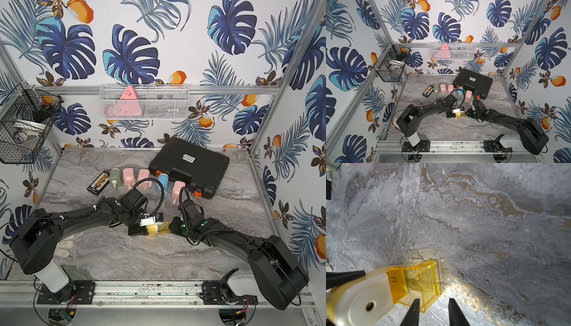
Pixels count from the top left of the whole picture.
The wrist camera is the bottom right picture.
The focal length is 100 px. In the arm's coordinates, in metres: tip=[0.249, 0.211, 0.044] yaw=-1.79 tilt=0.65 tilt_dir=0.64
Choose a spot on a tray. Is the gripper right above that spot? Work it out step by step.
Tray: pixel (423, 282)
Spot straight below the gripper: (450, 288)
Error right in the image: about -0.033 m
Error up in the image: about 0.006 m
Image right, in the arm's axes = (cos(yaw), sin(yaw)) = (cos(-1.79), sin(-1.79)) = (-0.217, -0.976)
Image up, in the arm's axes = (-sin(yaw), cos(yaw)) = (0.976, -0.217)
Move = error right * image right + error up * image up = -0.033 * (-0.217, -0.976) + 0.006 * (0.976, -0.217) = (0.013, 0.031) m
New position = tip + move = (0.249, 0.211) + (0.013, 0.031) = (0.262, 0.242) m
Length of the move = sqrt(0.013^2 + 0.031^2) = 0.034 m
Lined up (within 0.02 m)? 0.034 >= 0.02, so no
